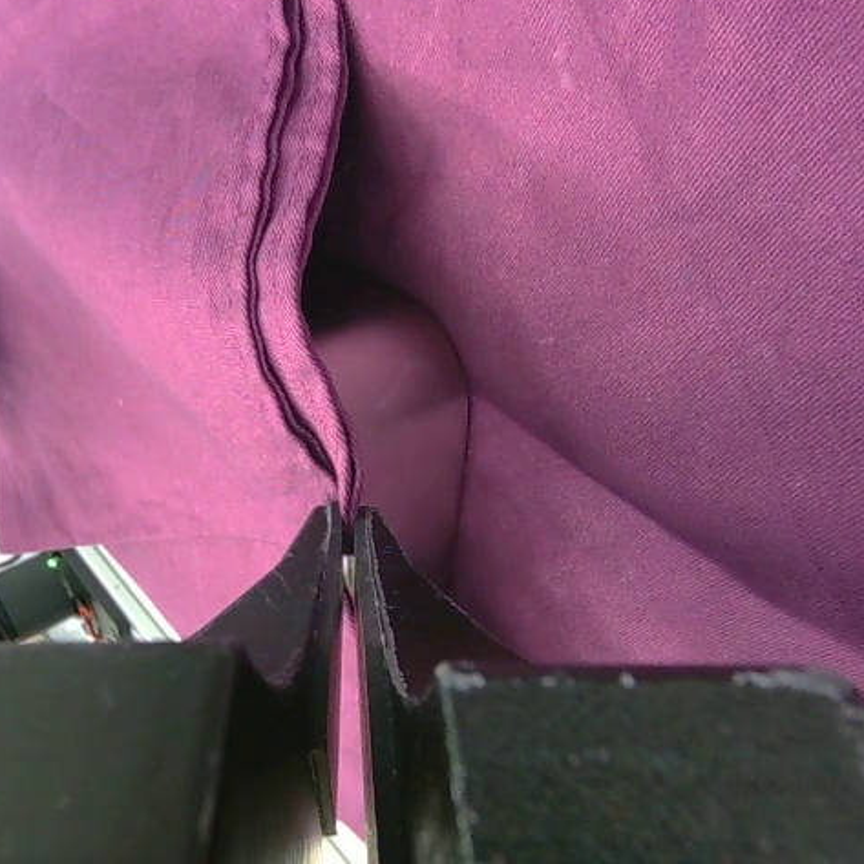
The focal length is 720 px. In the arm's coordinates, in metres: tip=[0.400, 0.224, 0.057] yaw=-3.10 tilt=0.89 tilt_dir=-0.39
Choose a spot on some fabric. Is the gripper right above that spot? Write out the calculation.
Fabric: at (647, 198)
Going straight down, the gripper lands at: (490, 445)
Offset right in the image: about 0.029 m
Offset up in the image: about 0.064 m
Image right, in the arm's axes = (cos(yaw), sin(yaw)) = (cos(-3.10), sin(-3.10)) = (-0.999, -0.042)
Image up, in the arm's axes = (-sin(yaw), cos(yaw)) = (0.042, -0.999)
Move = offset right * image right + offset up * image up = 0.029 * (-0.999, -0.042) + 0.064 * (0.042, -0.999) = (-0.026, -0.065) m
Target = tip + move = (0.400, 0.224) + (-0.026, -0.065) = (0.374, 0.159) m
Distance to move = sqrt((-0.026)^2 + (-0.065)^2) = 0.070 m
Lined up (within 0.02 m)? 0.070 >= 0.02, so no
